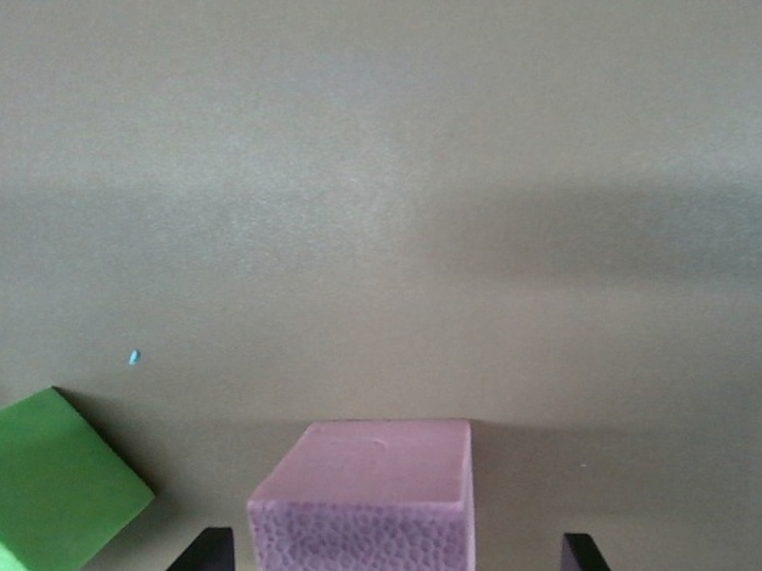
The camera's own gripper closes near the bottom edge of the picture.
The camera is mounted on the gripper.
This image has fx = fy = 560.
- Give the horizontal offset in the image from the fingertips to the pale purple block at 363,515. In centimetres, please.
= left 0.8
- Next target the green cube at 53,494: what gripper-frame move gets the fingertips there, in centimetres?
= left 12.1 / up 1.0 / forward 2.7
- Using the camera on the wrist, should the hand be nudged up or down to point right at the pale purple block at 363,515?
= up
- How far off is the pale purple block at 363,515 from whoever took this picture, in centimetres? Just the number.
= 14.9
